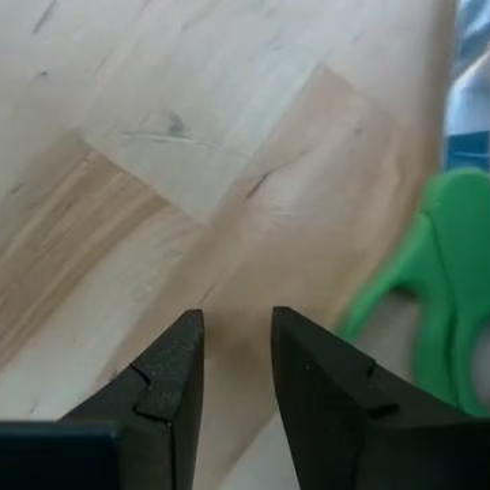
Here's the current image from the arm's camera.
<question>Suppose the image is mirrored so that its left and right trade places. Is the blade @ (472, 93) then on the right or left side?</question>
<answer>Left.</answer>
<question>Which direction, left or right, in the camera's frame, would you tell someone to slide the blade so it sits level with the gripper side to side?</question>
<answer>Left.</answer>
<question>Which edge of the image, right or left, is the gripper closer to than the green scissors is?</question>
<answer>Left.</answer>
<question>To come at the green scissors from its side facing the gripper, should you approach it from its left or right, in the camera's view?</question>
<answer>Left.</answer>
